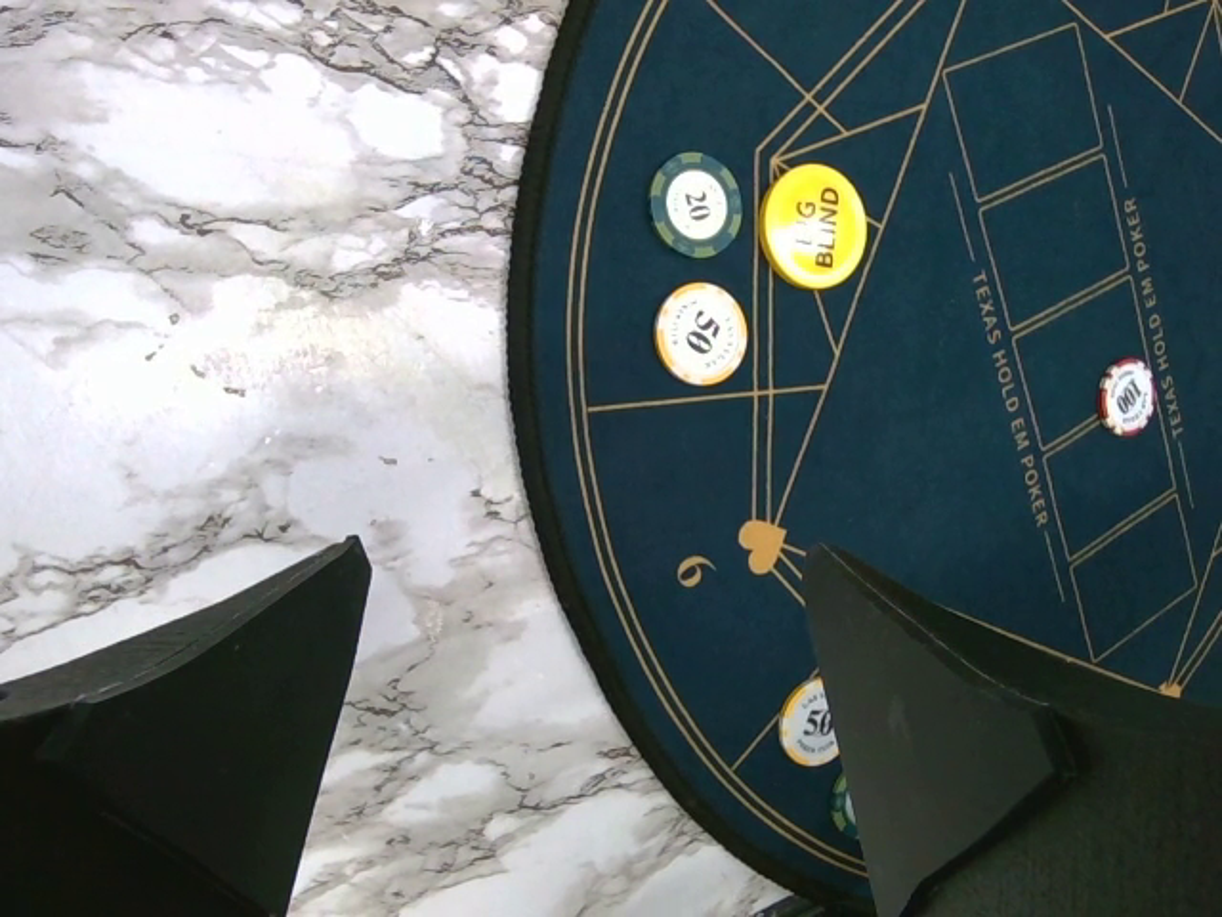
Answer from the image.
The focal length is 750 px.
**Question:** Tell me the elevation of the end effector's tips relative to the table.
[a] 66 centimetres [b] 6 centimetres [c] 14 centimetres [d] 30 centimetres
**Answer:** c

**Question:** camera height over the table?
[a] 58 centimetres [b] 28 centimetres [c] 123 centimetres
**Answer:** b

